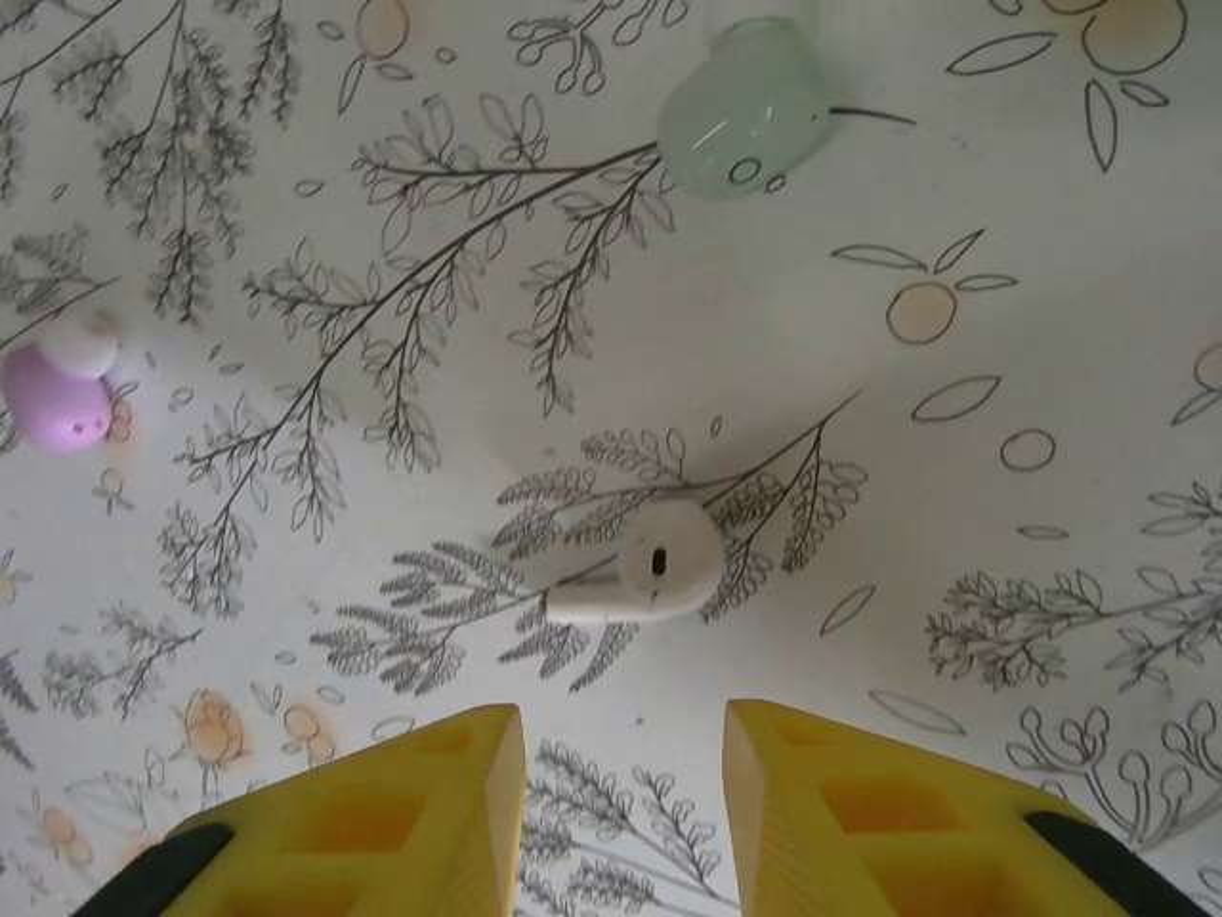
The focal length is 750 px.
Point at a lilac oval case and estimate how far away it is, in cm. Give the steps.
Pixel: (62, 411)
Edge pixels: (32, 439), (66, 375)
Size in the image = √((66 - 32)² + (439 - 375)²) = 72 px
Actual size ≈ 1.4 cm
Depth = focal length × actual size / size in the image = 750 × 1.4 / 72 = 14.6 cm
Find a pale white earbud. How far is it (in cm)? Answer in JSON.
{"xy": [673, 554], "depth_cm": 11.3}
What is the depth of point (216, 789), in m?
0.17
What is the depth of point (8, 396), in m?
0.14
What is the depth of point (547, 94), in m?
0.11
